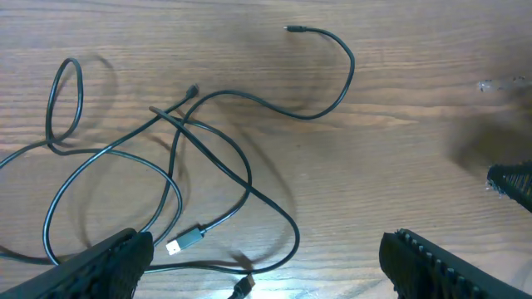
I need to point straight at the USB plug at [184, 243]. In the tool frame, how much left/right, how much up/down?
left 3.5 in and down 5.9 in
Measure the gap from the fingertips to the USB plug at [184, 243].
around 9.0 in
